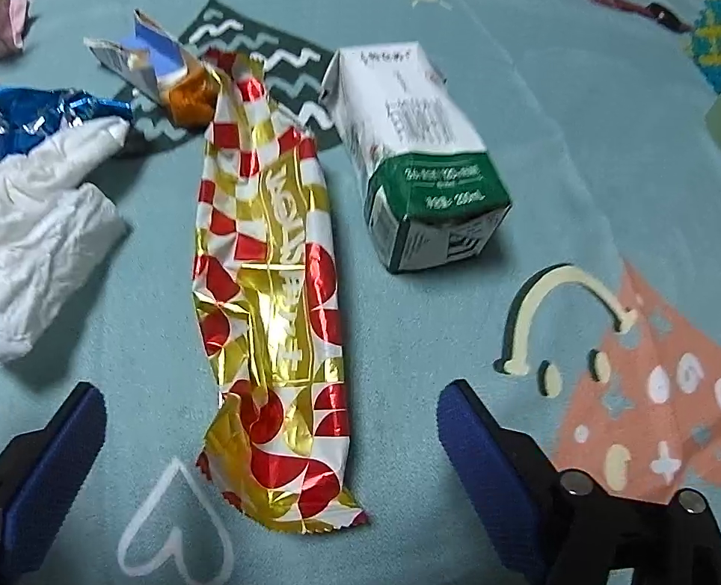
Euclidean distance the surface at column 434, row 276 to the surface at column 141, row 174: 14.5 cm
Euclidean distance the surface at column 396, row 394 to the surface at column 477, row 246: 6.9 cm
Euclidean distance the surface at column 133, row 126 to the surface at column 384, row 284: 15.7 cm
which nearer the surface at column 644, row 123 vs the surface at column 434, row 276: the surface at column 434, row 276
estimated depth of the surface at column 133, row 126: 21.4 cm
